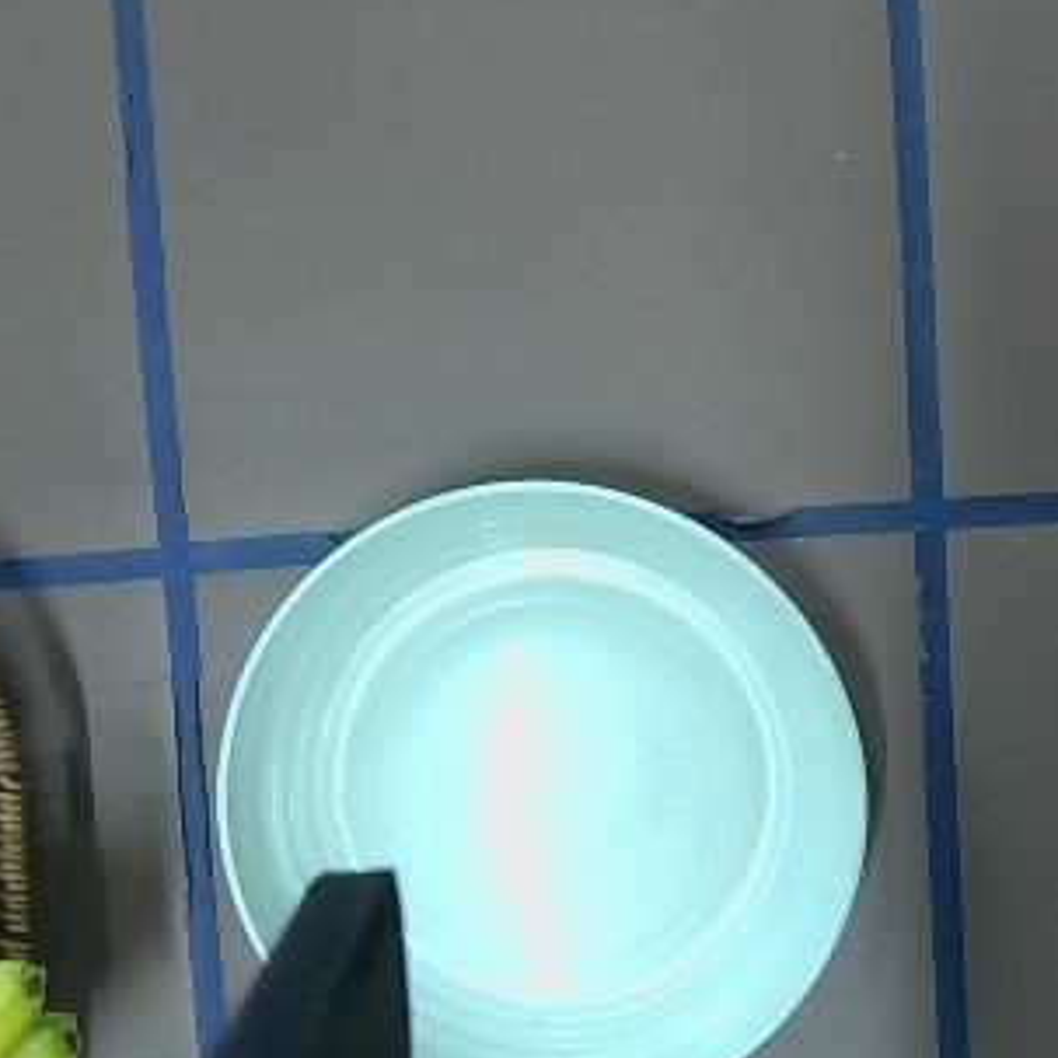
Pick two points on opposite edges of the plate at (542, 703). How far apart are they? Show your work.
Actual span ≈ 19.9 cm
Opposite edges: (307, 575), (789, 1015)
Span in pixels = √((789 - 307)² + (1015 - 575)²) = 653 px
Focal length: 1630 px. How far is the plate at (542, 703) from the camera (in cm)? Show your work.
Depth = focal length · actual span / span in pixels = 1630 · 19.9 / 653 = 49.7 cm
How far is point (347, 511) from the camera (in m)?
0.514
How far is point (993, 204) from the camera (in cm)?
50.4
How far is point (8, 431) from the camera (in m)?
0.515
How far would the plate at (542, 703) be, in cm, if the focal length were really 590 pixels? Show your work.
Depth = focal length · actual span / span in pixels = 590 · 19.9 / 653 = 18.0 cm
